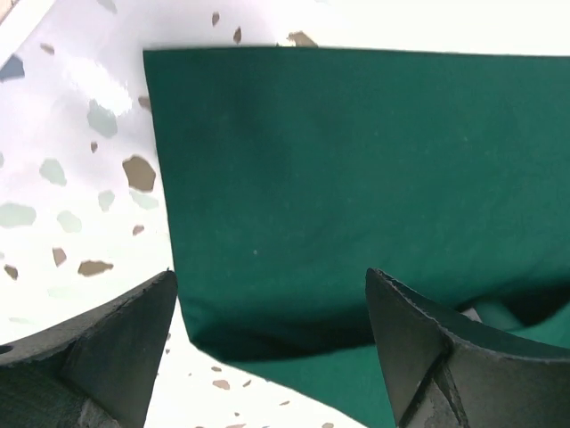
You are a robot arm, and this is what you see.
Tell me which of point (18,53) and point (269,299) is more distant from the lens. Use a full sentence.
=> Looking at point (18,53) and point (269,299), the one further back is point (269,299).
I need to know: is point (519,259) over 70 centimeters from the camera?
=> no
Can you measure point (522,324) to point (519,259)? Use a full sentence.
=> Taking depth into account, point (522,324) and point (519,259) are 5.8 centimeters apart.
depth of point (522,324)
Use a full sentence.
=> The range from the camera to point (522,324) is 29.0 centimeters.
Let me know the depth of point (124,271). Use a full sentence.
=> Point (124,271) appears at a camera distance of 21.3 centimeters.
